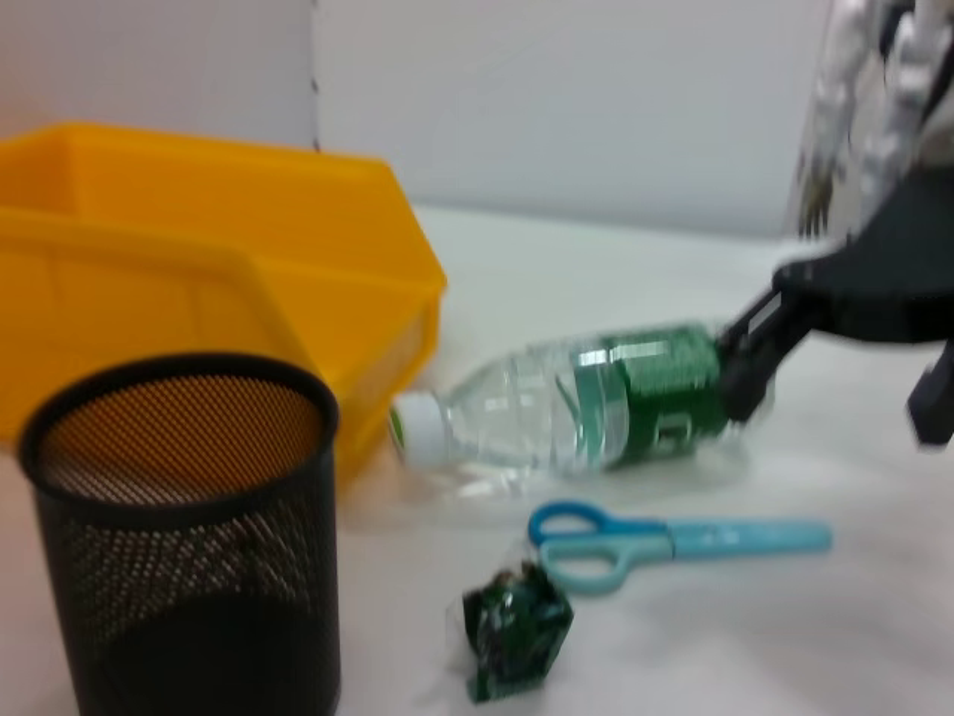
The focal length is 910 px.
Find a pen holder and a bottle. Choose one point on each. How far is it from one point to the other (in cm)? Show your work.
Pen holder: at (181, 470), depth ≈ 29.8 cm
Bottle: at (594, 403), depth ≈ 40.2 cm
Gap across the image ≈ 15.0 cm
Depth gap = 40.2 − 29.8 = 10.4 cm
Total distance = √(gap across the image² + depth gap²) = √(15.0² + 10.4²) = 18.3 cm
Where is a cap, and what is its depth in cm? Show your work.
Location: (419, 428)
Edges: (414, 392), (423, 468)
Span in the image = √((423 − 414)² + (468 − 392)²) = 77 px
Actual span ≈ 3.3 cm
Distance from the camera = focal length × actual span / span in the image = 910 × 3.3 / 77 = 39.0 cm
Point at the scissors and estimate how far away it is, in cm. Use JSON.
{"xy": [631, 543], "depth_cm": 37.5}
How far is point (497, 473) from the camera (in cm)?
43.3
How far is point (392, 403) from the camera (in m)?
0.41
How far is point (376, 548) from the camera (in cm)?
37.4
